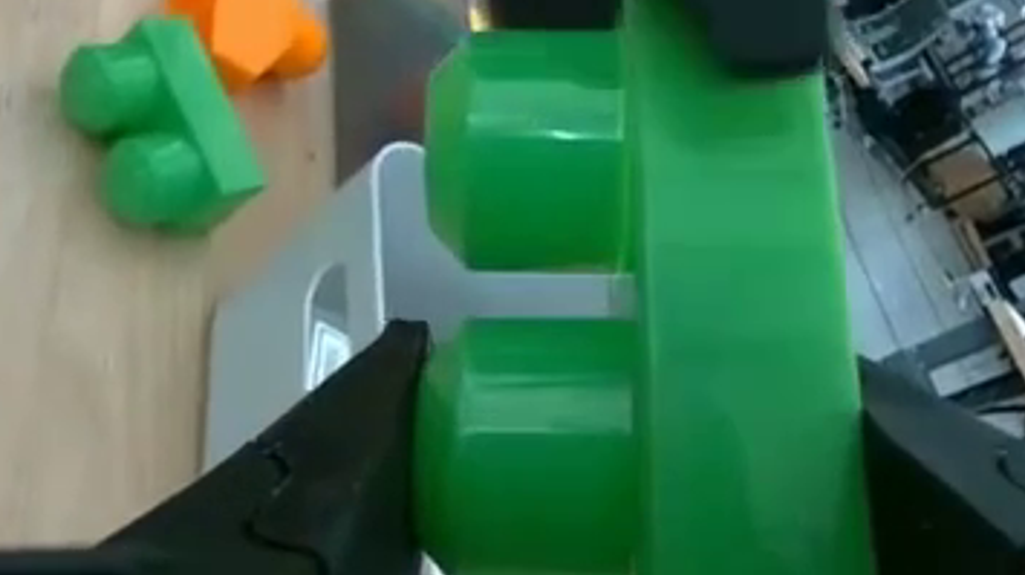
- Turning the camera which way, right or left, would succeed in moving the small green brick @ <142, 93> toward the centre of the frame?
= left
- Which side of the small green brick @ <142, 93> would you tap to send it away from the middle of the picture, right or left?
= right
